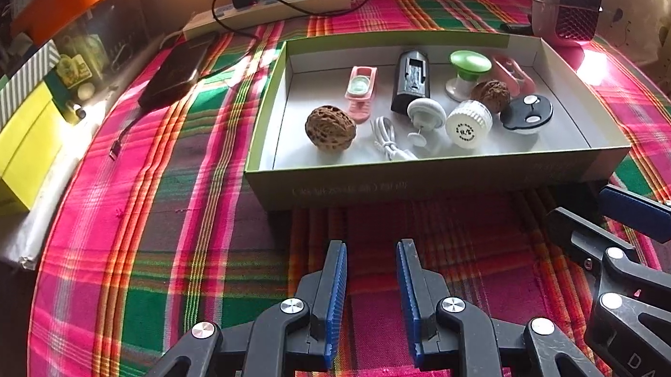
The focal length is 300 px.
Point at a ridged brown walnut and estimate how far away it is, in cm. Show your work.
Position in the image: (330, 134)
Opposite edges: (311, 111), (349, 147)
Apparent span = sqrt((349 - 311)^2 + (147 - 111)^2) = 52 px
Physical span: about 3.1 cm
Depth = focal length * physical span / apparent span = 300 * 3.1 / 52 = 17.9 cm
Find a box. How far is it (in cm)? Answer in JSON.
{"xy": [418, 179], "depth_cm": 14.4}
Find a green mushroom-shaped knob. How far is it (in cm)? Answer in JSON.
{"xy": [469, 63], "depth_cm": 19.9}
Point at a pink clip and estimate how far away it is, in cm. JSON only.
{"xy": [361, 88], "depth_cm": 19.4}
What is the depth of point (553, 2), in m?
0.248
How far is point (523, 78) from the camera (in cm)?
21.7
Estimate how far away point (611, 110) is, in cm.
21.9
